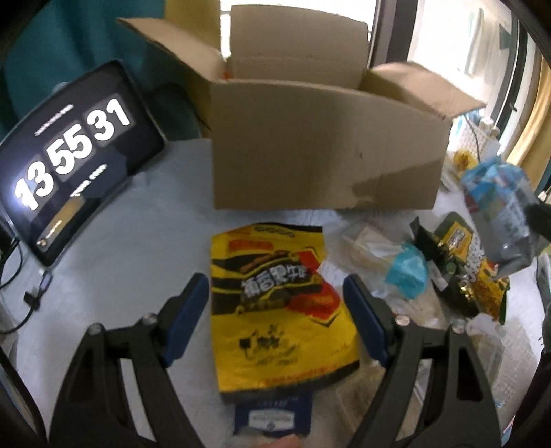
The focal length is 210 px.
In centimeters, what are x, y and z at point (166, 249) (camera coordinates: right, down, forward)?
(-10.6, 2.6, 18.9)

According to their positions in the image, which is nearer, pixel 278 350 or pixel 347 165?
pixel 278 350

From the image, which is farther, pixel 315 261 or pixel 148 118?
pixel 148 118

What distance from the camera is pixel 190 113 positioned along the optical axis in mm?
307

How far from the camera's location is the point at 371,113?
151mm

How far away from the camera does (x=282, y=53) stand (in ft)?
0.93

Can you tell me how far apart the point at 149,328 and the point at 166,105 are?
323 mm

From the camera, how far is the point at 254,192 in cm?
17.0

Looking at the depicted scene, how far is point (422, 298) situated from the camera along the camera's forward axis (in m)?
0.15

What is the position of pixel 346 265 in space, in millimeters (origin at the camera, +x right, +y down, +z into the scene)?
(73, 42, 197)

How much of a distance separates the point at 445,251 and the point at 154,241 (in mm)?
304

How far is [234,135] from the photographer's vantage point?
145 millimetres

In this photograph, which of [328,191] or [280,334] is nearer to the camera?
[280,334]

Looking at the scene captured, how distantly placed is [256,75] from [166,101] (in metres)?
0.16

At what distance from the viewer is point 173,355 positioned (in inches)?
2.43

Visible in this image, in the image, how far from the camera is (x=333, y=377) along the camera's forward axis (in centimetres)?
11.1

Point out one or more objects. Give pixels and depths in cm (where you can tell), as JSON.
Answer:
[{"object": "tablet clock", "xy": [69, 155]}, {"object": "box", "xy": [323, 152], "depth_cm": 16.2}]

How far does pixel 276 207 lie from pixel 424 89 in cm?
30.7
